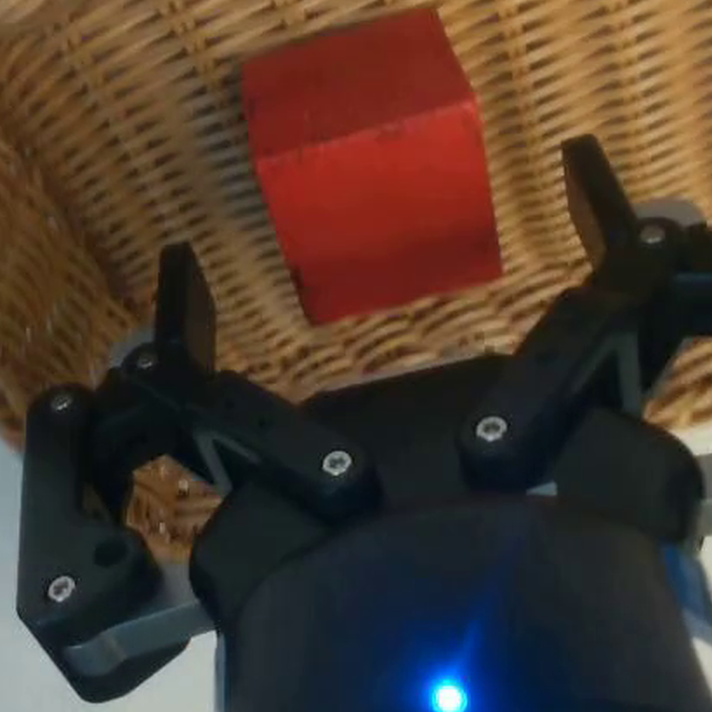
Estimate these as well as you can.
- How wide is the cube from the gripper's point of view? Give it in m. A rough figure will do. Format: JSON
- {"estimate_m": 0.05}
- how far away is the cube from the camera in this shot
Give it in m. A rough figure will do. Format: JSON
- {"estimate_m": 0.23}
- What's the overall length of the cube? Give it in m. A rough figure will do. Format: JSON
- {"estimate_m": 0.07}
